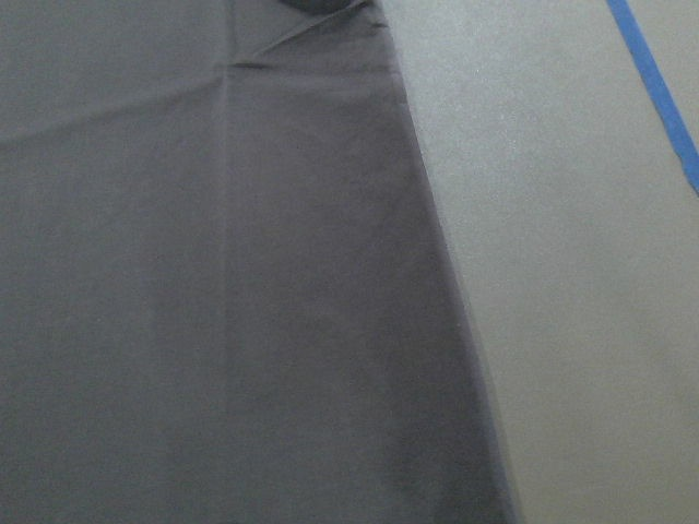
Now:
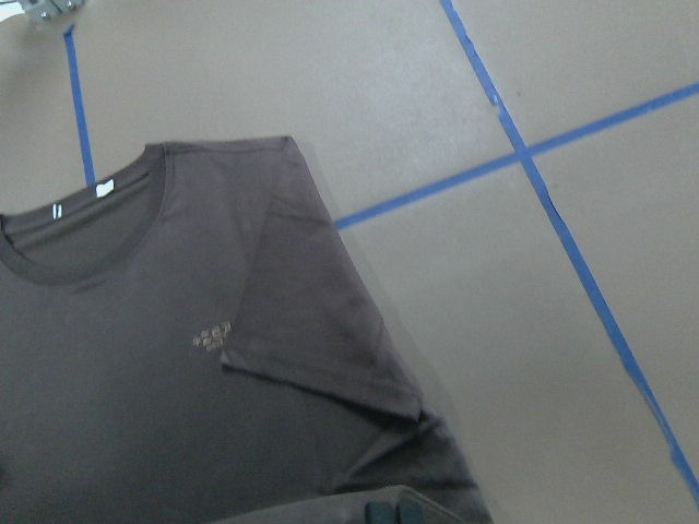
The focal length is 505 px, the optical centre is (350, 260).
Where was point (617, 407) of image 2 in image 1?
[668, 231]
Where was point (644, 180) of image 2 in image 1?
out of view
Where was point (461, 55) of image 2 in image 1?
out of view
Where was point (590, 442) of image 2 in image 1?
[619, 276]
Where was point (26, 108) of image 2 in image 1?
out of view
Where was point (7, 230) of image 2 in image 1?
out of view
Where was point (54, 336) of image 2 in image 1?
out of view
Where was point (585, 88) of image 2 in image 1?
out of view
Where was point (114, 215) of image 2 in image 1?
out of view
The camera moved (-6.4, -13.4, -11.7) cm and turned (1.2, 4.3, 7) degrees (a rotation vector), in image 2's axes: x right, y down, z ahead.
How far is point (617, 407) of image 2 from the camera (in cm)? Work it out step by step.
Match in image 1: (668, 231)
Lens distortion: small
Corrected for the turn = (668, 231) rotated by (-1.2, -4.3, -7) degrees = (612, 208)
Shift in y = 208 - 407 = -199 px
Pixels from centre = 208 - 260 = -52 px
Depth = (focal length * move down - pixels from centre * move ahead) / shift = (505 * (-13.4) - (-52) * (-11.7)) / (-199) = (-6767 - 608.4) / (-199) = -7375.4 / (-199) = 37.1 cm
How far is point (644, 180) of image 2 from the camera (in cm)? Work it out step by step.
Match in image 1: out of view, so can't triangulate
Estimated depth ~ 41.6 cm
